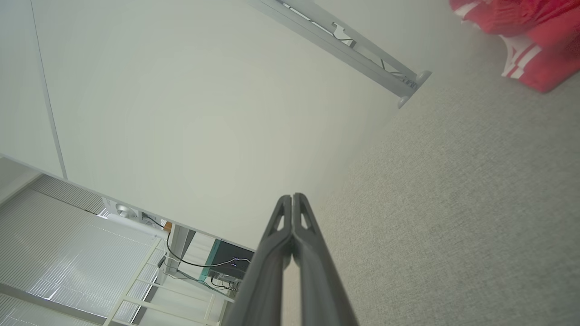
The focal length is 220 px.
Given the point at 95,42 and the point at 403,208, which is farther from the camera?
the point at 95,42

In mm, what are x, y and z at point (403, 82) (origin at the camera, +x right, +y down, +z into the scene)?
(308, -264, 580)

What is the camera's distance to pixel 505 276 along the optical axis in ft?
0.434

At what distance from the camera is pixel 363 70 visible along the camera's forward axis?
0.571 metres

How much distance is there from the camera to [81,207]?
7.681ft

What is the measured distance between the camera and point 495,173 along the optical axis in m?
0.163

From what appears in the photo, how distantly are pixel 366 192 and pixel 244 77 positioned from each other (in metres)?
0.481

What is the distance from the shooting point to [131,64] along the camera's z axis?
0.608 m

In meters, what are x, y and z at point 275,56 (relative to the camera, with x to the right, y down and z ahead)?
(-0.031, -0.324, 0.569)

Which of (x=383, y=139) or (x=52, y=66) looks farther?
(x=52, y=66)

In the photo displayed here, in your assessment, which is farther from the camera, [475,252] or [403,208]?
[403,208]

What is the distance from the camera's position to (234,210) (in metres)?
0.973

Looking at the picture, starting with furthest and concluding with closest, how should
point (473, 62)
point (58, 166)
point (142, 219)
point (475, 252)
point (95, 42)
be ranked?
point (142, 219)
point (58, 166)
point (95, 42)
point (473, 62)
point (475, 252)

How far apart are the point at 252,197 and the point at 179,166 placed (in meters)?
0.301

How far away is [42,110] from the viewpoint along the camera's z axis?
71.0 cm

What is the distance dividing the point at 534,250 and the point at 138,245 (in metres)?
2.916

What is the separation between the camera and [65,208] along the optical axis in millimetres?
2266

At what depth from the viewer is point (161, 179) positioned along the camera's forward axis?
2.922 ft

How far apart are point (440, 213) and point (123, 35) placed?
0.784 metres

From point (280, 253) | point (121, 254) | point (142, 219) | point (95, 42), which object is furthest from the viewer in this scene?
point (121, 254)

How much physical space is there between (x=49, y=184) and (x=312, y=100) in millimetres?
3070

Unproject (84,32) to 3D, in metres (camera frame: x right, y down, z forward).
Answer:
(-0.534, -0.395, 0.558)

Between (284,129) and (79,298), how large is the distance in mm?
2541
